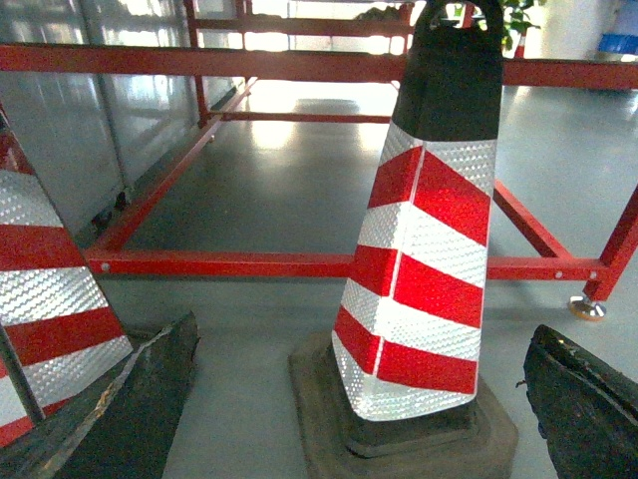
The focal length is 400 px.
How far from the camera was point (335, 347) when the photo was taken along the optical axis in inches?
28.70

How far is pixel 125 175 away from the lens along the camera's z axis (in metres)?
1.315

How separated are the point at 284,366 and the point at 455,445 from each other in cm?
34.7

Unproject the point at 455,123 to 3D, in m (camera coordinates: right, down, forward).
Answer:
(0.142, -0.141, 0.447)

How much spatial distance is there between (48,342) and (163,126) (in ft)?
4.347

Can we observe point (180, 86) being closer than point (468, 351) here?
No

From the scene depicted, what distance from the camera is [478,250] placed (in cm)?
52.3

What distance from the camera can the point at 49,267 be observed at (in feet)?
1.709

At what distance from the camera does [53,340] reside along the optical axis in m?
0.519

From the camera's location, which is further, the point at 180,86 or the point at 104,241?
the point at 180,86

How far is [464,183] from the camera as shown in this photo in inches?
18.75

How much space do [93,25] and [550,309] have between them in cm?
141.2

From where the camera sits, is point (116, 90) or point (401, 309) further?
point (116, 90)

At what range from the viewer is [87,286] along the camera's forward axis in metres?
0.576

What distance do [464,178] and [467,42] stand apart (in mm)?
146

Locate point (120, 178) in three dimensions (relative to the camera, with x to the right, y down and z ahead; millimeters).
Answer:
(-663, -229, 1282)

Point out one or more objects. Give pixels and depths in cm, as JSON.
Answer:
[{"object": "red-and-white traffic cone", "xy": [425, 259], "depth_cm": 50.8}]

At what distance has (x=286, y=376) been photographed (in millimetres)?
795
